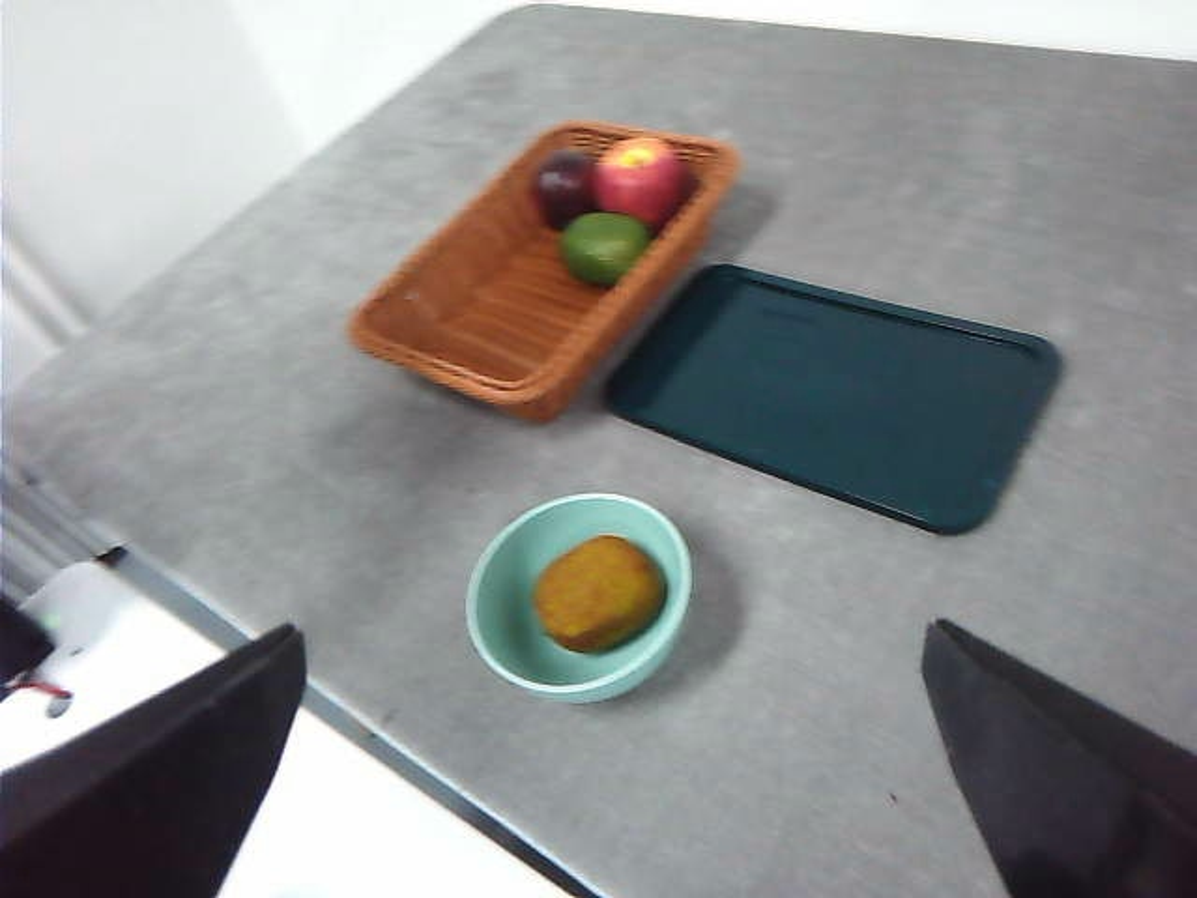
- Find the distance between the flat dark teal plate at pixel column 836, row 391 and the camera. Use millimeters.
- 559 mm
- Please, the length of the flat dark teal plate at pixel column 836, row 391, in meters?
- 0.27 m
